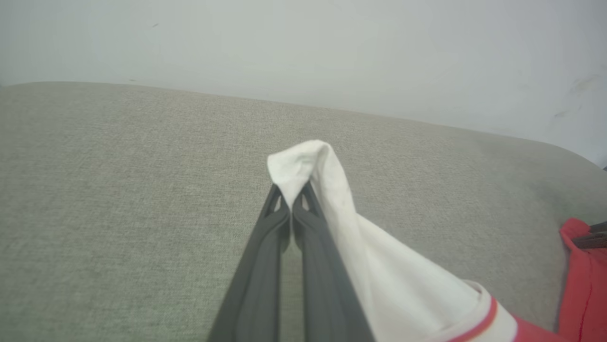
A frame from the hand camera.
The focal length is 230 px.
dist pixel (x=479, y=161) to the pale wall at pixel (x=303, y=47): 35.8 centimetres.
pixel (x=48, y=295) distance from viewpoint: 11.6 centimetres.
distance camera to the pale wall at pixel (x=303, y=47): 45.8 centimetres.
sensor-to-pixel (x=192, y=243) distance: 15.4 centimetres.
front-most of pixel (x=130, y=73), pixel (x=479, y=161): Pixel (x=479, y=161).
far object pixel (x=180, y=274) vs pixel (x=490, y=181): Pixel (x=490, y=181).
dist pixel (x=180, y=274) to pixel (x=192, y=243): 2.0 centimetres.
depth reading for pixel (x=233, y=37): 43.5 centimetres.
